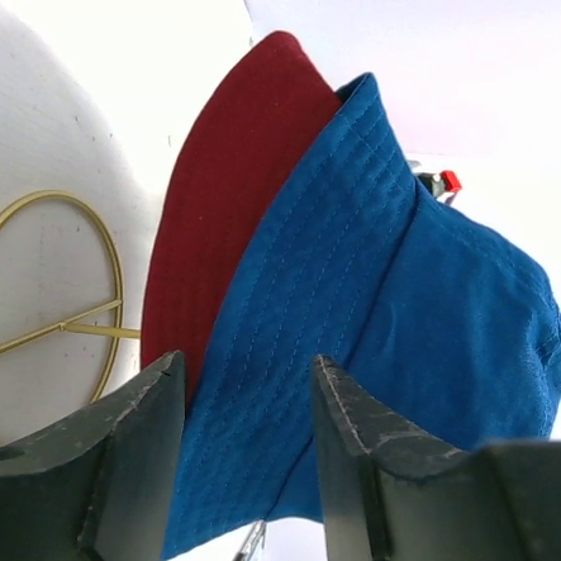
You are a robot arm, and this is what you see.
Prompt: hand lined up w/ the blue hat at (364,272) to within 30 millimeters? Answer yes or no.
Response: No

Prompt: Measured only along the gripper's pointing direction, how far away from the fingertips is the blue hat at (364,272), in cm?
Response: 4.6 centimeters

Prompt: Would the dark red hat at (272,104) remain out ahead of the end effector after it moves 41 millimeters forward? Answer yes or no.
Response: Yes

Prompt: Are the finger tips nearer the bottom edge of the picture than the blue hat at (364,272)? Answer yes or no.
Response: Yes

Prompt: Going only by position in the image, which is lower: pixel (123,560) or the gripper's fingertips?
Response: Pixel (123,560)

